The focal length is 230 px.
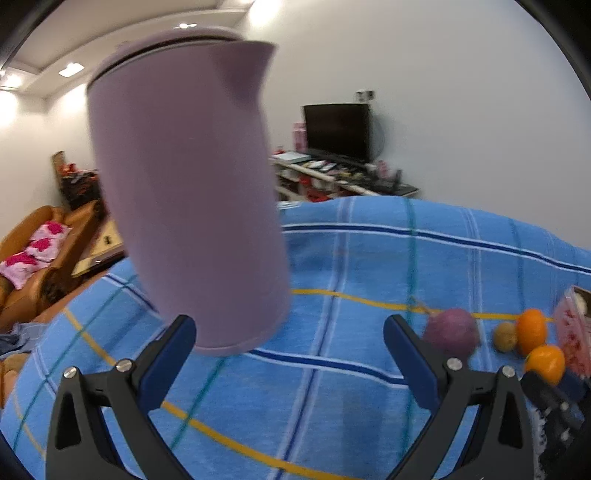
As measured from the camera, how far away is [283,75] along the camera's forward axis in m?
2.025

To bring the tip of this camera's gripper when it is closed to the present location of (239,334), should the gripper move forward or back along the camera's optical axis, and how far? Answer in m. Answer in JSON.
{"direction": "forward", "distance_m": 0.036}

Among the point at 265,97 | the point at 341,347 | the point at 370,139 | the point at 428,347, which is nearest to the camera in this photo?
the point at 428,347

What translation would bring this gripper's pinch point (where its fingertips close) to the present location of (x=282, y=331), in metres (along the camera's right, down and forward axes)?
(-0.006, 0.035, 0.061)

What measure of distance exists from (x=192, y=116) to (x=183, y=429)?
198mm

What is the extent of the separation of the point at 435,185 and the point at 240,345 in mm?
1512

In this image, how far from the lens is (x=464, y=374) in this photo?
0.054 metres

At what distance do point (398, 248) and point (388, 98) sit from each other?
5.117 feet

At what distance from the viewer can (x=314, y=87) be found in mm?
1739

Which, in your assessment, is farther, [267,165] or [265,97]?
[265,97]

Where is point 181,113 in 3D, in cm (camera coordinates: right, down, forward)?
(-5.1, -6.6, 8.3)

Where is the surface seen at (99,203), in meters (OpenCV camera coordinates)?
(-2.138, -0.555, 1.821)

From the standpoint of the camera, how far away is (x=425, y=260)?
20.3cm

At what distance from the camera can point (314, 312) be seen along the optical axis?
0.201 m

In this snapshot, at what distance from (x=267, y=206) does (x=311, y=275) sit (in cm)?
11.4

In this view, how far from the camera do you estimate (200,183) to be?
10.6cm

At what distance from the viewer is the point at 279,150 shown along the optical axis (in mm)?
2317

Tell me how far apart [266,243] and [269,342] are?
0.087 metres

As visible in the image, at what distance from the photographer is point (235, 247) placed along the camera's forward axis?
0.445 feet

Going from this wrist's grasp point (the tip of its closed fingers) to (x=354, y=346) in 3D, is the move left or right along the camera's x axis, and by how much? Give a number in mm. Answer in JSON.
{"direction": "right", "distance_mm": 52}

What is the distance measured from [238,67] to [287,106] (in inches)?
105.82

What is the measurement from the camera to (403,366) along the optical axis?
0.269 feet

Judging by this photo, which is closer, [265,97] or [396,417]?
[396,417]

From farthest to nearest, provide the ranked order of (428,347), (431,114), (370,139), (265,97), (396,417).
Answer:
(265,97), (370,139), (431,114), (396,417), (428,347)

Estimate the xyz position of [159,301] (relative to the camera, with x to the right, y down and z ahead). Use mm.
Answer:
(-99, 37, 147)

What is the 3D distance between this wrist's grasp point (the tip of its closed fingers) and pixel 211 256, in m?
0.057
